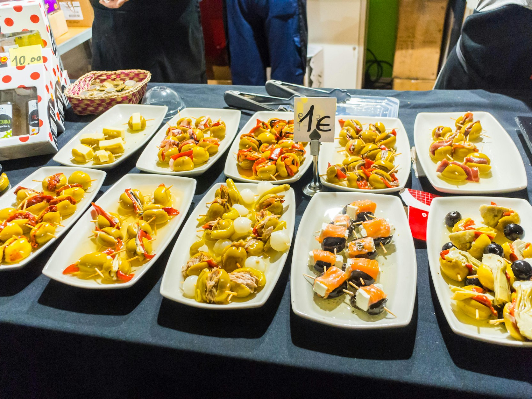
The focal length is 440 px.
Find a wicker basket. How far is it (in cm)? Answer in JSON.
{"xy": [106, 98], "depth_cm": 99.0}
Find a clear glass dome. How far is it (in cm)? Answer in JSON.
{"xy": [164, 100], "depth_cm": 104.5}
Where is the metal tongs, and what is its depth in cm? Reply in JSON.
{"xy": [303, 91], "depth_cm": 99.9}
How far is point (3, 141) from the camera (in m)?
0.847
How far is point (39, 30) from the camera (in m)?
0.939
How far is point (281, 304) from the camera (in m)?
0.596
